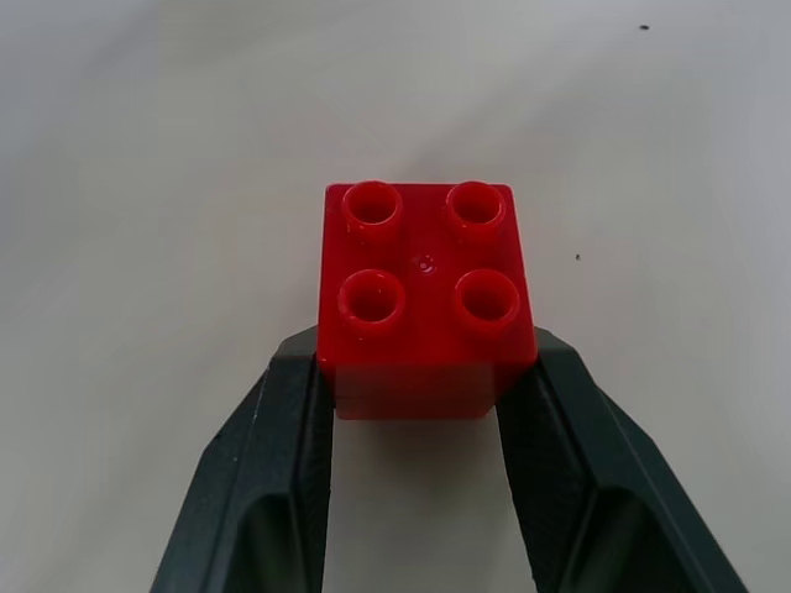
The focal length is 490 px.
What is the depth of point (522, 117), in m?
0.142
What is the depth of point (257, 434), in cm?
6.3
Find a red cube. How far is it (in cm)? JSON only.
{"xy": [427, 334], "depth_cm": 7.2}
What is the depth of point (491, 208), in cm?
8.0
